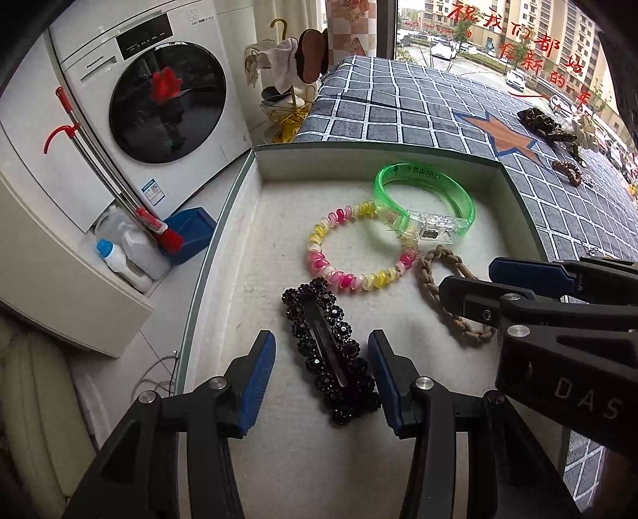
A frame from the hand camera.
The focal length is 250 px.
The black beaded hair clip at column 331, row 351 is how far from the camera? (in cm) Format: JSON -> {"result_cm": 12.2}
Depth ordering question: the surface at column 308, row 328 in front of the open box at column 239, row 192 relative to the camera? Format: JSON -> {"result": true}
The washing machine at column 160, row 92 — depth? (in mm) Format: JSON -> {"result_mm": 541}
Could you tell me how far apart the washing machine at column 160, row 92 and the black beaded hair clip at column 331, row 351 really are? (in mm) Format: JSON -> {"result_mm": 974}
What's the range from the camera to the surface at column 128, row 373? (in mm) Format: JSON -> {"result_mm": 653}
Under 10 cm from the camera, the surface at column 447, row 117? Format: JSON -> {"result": false}
